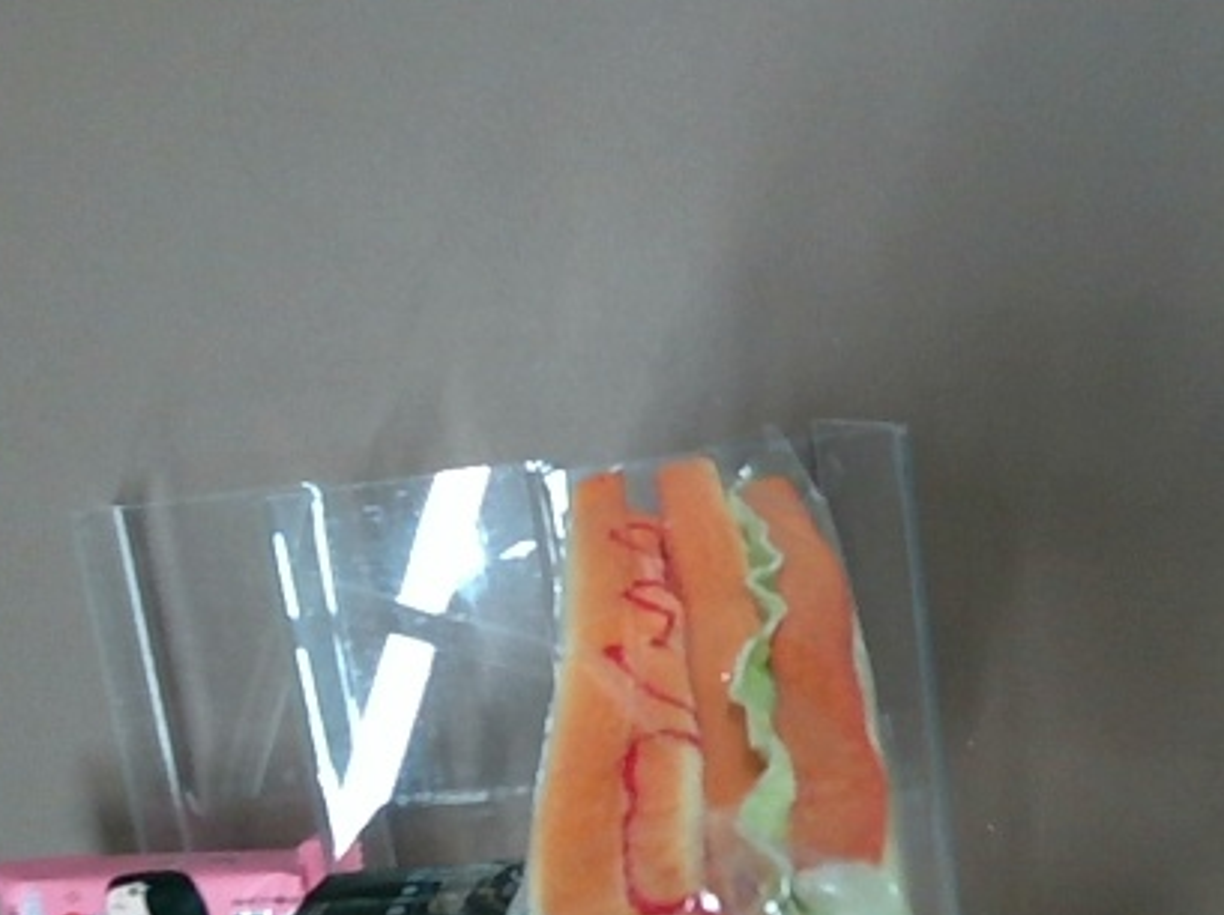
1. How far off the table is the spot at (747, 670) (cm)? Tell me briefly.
It's 21.5 cm up.
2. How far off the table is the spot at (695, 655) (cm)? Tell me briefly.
It's 20.9 cm up.
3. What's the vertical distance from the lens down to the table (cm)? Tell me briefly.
It's 38.8 cm up.
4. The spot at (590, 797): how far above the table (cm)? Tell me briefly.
It's 23.3 cm up.
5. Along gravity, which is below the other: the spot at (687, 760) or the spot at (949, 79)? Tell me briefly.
It's the spot at (949, 79).
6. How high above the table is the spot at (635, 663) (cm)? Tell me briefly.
Its height is 20.9 cm.
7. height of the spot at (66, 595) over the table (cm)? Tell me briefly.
Its height is 0.0 cm.
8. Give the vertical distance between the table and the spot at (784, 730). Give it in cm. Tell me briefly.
Its height is 22.6 cm.
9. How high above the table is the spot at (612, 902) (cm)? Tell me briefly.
It's 24.9 cm up.
